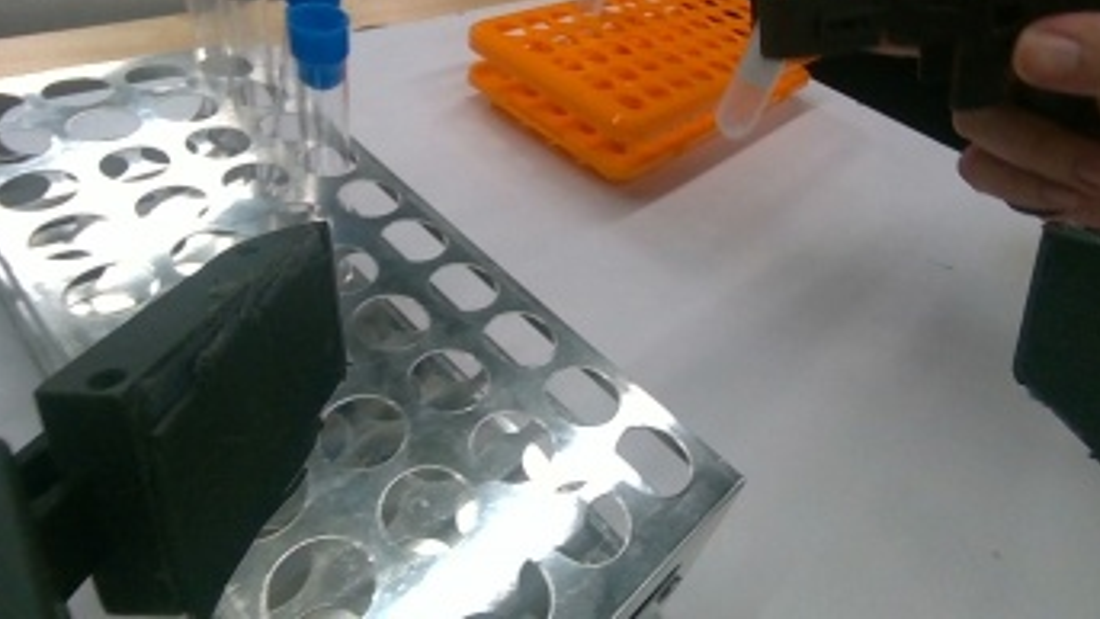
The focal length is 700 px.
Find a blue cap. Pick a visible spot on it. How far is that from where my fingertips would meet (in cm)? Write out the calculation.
Where the fingertips would meet: pixel (667, 246), depth ~ 11.2 cm
Blue cap: pixel (319, 24), depth ~ 19.0 cm
Forward = object depth - fingertip depth = 19.0 - 11.2 = 7.8 cm
Right of the fingertips ~ -8.8 cm
Down from the fingertips ~ -6.0 cm
Total distance = sqrt(forward**2 + right**2 + down**2) = sqrt(7.8**2 + (-8.8)**2 + (-6.0)**2) = 13.2 cm
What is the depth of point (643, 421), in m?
0.17
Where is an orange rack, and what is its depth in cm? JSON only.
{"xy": [607, 81], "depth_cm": 37.3}
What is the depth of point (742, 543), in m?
0.23
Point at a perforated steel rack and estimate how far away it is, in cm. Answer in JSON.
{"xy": [508, 495], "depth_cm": 14.9}
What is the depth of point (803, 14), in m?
0.23
